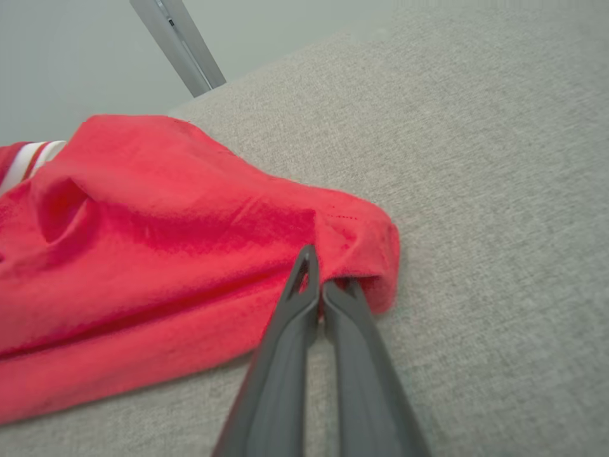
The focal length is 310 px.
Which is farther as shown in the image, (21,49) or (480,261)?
(21,49)

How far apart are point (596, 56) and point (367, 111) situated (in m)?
0.124

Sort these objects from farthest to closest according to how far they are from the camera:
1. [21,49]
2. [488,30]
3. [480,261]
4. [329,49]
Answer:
1. [21,49]
2. [329,49]
3. [488,30]
4. [480,261]

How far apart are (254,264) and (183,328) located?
0.116ft

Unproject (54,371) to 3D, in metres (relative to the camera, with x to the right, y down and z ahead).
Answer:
(-0.097, 0.056, 0.119)

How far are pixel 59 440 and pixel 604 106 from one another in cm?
27.2

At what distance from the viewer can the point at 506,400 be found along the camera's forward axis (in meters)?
0.087

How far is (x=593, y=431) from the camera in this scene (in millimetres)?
77

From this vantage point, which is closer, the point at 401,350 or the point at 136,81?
the point at 401,350

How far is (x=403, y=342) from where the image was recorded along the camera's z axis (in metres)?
0.103

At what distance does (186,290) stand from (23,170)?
0.168 metres

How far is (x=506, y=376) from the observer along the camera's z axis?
90 millimetres

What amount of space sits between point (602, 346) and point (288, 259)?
0.331 ft

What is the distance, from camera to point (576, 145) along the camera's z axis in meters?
0.127

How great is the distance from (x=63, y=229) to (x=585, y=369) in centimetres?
20.9

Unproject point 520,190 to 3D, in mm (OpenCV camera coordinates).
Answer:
(87, -15, 122)

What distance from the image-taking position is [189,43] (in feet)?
1.697

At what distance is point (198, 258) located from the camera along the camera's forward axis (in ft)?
0.421

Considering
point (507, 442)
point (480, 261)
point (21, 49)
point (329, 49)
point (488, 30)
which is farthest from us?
point (21, 49)

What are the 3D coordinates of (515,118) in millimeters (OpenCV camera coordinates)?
(101, -53, 145)

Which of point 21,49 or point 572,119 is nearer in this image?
point 572,119

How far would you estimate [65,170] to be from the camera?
14.1 centimetres

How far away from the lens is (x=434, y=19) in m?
0.234
